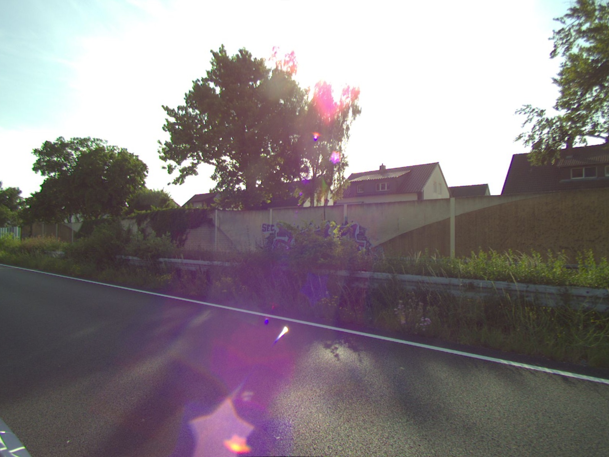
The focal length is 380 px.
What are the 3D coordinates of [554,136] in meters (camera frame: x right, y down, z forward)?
(13.60, -4.86, 21.30)

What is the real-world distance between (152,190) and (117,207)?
8.90 meters

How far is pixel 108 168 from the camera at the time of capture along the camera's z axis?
5024 centimetres

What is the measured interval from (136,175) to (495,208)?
4950cm

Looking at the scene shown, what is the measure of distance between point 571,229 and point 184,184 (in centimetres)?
2594

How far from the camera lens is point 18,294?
9.62 m

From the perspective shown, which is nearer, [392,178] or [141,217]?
[141,217]

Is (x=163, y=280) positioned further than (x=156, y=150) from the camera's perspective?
No

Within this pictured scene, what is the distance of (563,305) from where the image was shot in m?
5.26

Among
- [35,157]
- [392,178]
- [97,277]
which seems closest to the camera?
[97,277]

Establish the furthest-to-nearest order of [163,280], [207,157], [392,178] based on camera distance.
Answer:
1. [392,178]
2. [207,157]
3. [163,280]

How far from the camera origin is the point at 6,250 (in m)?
23.3

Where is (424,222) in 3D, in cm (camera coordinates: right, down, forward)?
(597, -29, 1924)

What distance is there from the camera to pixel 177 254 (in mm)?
11520

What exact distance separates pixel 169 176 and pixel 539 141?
2755 cm

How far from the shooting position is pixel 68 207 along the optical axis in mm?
59229

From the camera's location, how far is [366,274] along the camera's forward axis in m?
7.19

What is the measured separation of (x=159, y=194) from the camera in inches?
1779

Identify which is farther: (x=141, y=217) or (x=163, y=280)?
(x=141, y=217)

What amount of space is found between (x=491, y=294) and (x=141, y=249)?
10697 millimetres

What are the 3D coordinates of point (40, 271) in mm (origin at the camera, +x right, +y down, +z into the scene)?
(-11332, 1797, 15773)

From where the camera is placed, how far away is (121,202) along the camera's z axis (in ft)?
157

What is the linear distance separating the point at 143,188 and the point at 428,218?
43209 millimetres
